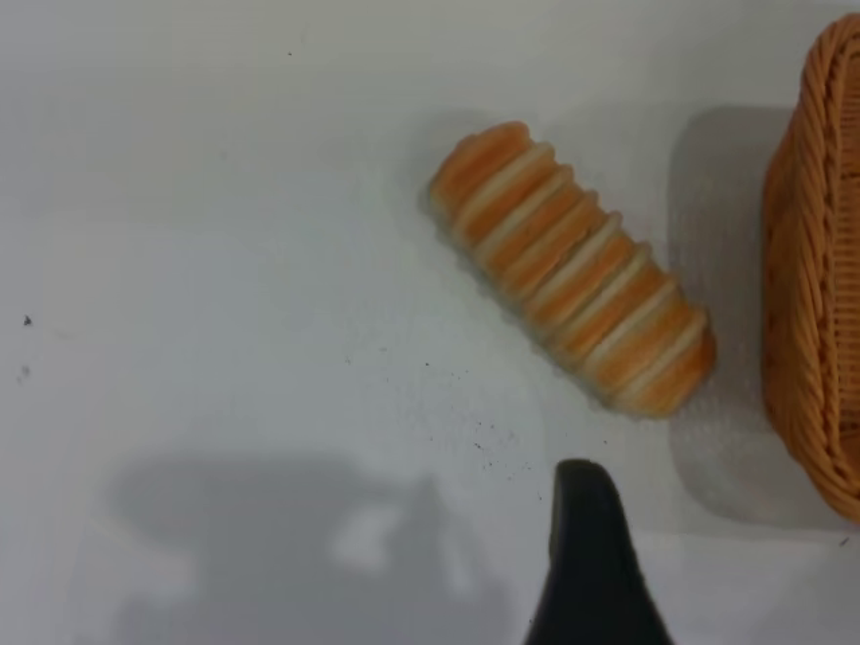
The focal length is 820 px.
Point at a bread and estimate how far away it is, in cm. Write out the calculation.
Pixel: (616, 321)
Endpoints: (463, 141), (685, 399)
Span in pixels = √((685 - 463)² + (399 - 141)²) = 340 px
Physical span ≈ 13.3 cm
Depth = focal length · physical span / span in pixels = 820 · 13.3 / 340 = 32.1 cm
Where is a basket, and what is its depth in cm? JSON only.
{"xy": [810, 366], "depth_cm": 28.1}
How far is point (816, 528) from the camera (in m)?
0.350
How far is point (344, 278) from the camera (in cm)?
33.6
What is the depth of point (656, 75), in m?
0.391
